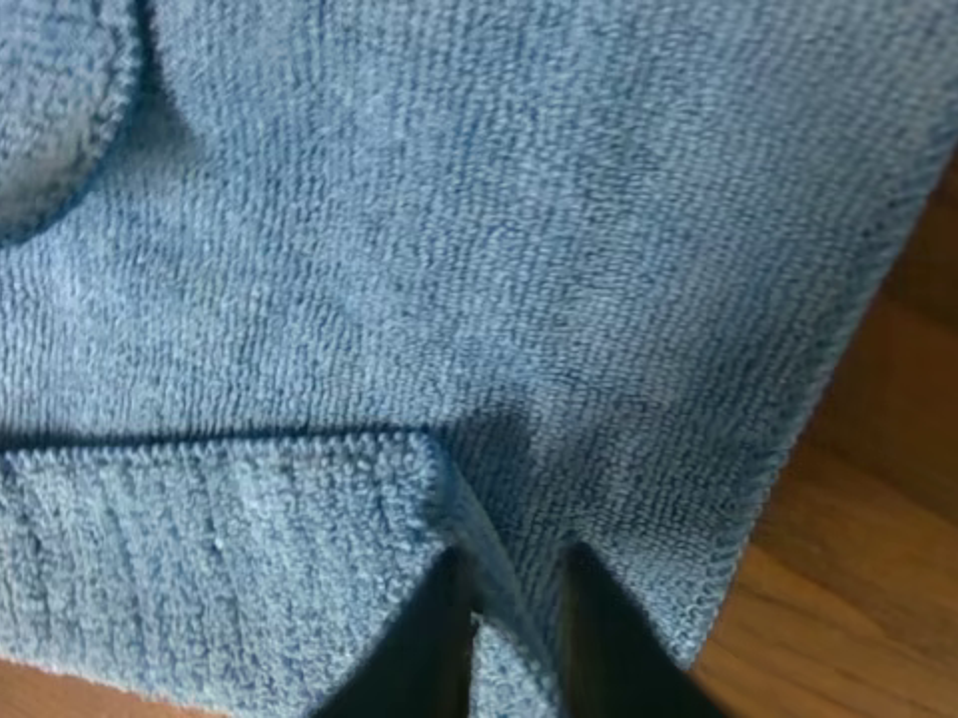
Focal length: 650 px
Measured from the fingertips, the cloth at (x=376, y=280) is 5 cm away.
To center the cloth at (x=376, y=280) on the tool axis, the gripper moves 2 cm left and 4 cm up.
